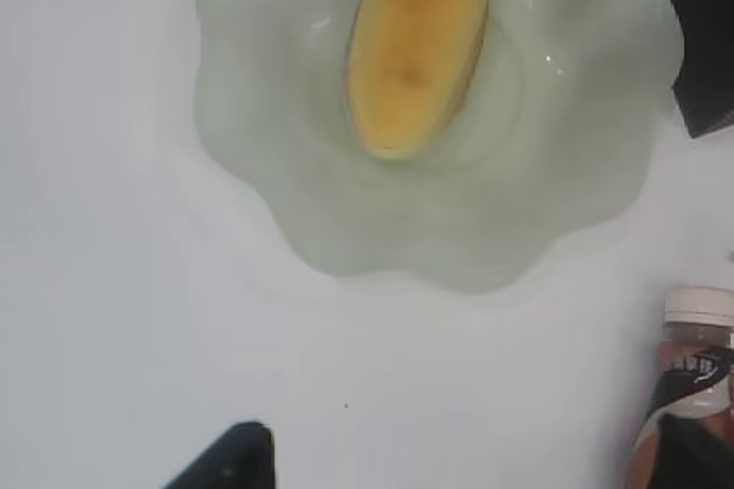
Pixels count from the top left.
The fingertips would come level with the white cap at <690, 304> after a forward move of 25.0 centimetres.
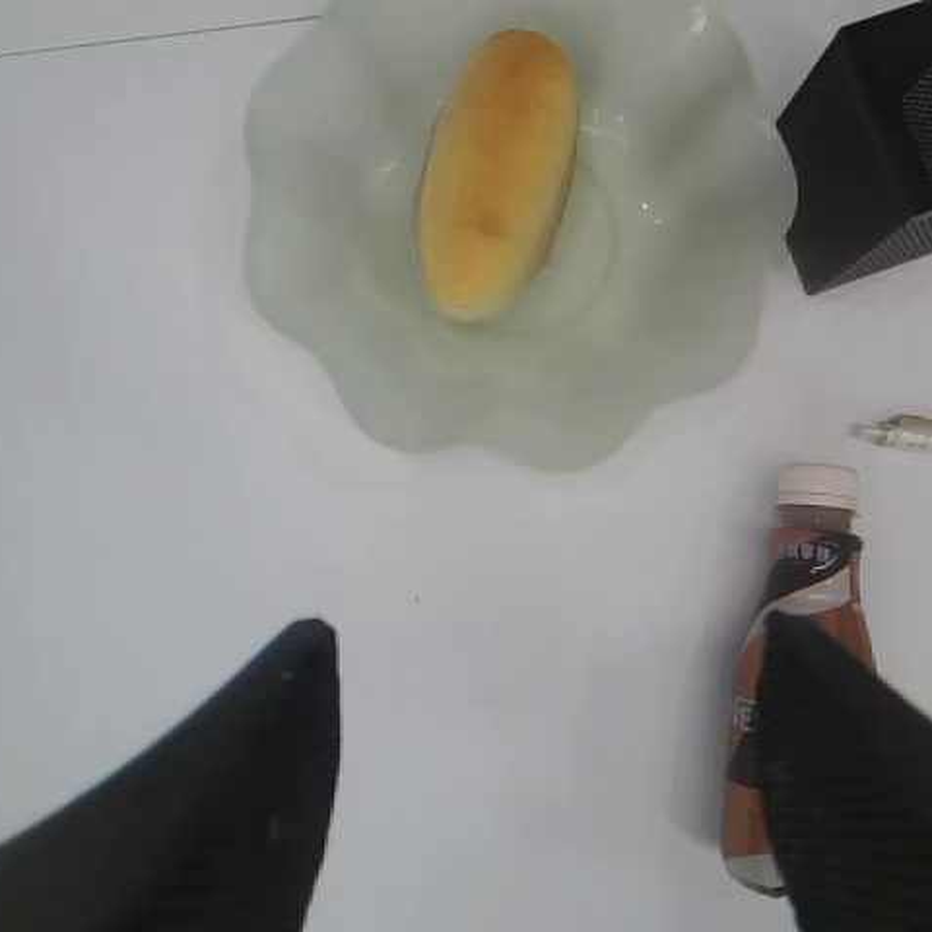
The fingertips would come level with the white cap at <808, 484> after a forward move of 25.0 centimetres.
